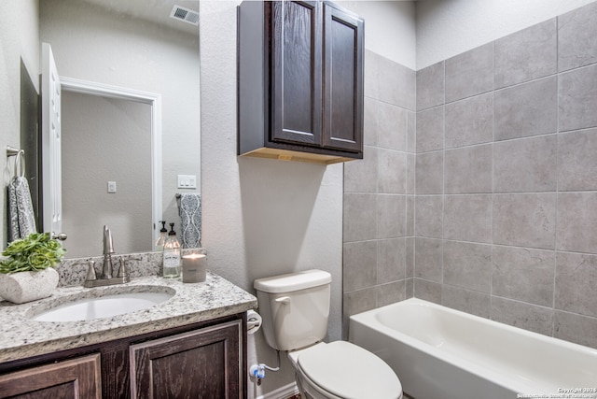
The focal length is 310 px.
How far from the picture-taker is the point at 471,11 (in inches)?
81.2

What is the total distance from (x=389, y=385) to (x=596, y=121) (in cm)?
161

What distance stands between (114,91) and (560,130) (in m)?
2.19

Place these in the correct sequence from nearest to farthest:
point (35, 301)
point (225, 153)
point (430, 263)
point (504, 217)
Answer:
point (35, 301), point (225, 153), point (504, 217), point (430, 263)

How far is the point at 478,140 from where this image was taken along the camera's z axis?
2.00 meters

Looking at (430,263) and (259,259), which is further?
(430,263)

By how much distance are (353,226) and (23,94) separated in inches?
67.5

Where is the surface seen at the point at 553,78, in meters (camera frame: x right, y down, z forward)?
(1.38, -0.65, 1.68)

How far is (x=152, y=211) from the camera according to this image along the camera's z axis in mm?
1379

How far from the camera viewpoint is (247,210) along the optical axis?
162 centimetres

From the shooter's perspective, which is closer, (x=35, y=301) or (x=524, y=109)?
(x=35, y=301)

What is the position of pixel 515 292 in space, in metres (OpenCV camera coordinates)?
(1.28, 0.55, 1.83)

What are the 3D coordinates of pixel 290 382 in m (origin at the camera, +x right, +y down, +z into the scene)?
(-0.05, 1.06, 1.80)

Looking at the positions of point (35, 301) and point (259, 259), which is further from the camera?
point (259, 259)

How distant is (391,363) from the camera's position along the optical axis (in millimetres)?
1728

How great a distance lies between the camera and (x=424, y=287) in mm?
2318

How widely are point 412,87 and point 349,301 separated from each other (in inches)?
65.0

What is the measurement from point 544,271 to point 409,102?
55.1 inches

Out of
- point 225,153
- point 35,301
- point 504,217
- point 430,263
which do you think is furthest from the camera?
point 430,263

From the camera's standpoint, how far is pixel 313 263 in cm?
187

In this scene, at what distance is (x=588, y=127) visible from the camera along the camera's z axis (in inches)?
61.6

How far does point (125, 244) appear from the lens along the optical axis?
132 cm

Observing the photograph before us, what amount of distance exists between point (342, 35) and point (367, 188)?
95cm
